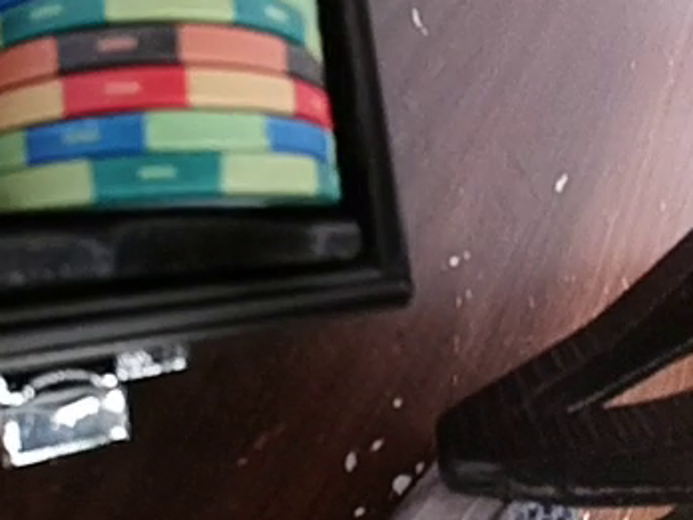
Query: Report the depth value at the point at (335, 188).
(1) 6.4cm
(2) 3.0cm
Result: (1)
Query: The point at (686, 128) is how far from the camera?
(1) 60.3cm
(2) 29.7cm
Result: (2)
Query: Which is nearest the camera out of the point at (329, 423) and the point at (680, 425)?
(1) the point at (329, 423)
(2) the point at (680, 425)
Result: (2)
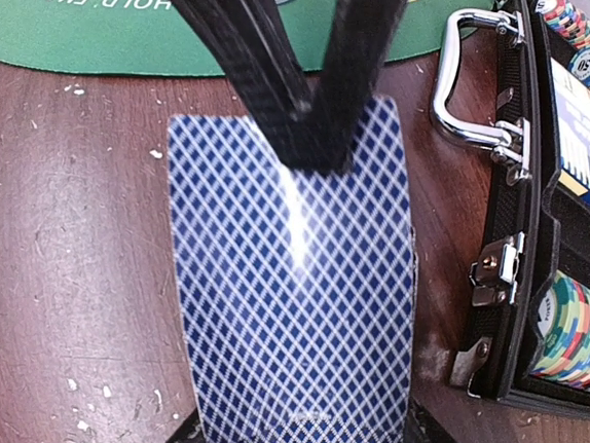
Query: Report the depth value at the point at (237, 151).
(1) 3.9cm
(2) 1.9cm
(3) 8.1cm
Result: (3)
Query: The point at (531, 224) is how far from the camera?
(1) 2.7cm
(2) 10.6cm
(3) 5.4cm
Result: (2)
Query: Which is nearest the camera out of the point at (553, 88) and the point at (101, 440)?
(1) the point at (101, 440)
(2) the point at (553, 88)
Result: (1)
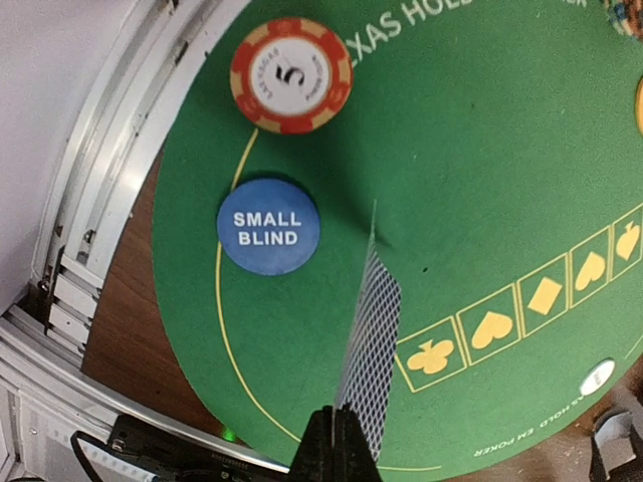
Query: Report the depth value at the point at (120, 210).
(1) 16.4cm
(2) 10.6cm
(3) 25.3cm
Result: (1)
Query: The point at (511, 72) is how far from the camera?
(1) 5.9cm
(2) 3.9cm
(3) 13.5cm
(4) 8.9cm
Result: (3)
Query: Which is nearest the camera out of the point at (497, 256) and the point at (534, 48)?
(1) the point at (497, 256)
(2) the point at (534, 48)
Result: (2)
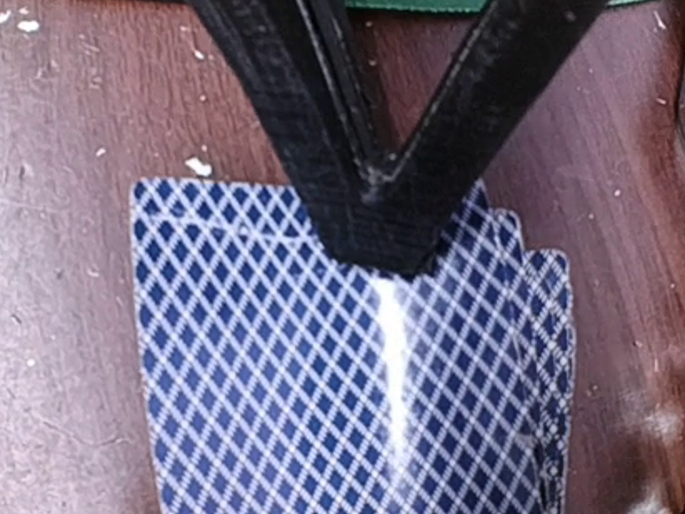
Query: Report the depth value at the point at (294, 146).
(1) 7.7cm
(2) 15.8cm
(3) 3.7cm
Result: (1)
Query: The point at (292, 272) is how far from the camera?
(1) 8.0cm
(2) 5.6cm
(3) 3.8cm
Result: (1)
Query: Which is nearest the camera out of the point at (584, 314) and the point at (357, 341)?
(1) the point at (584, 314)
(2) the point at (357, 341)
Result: (2)
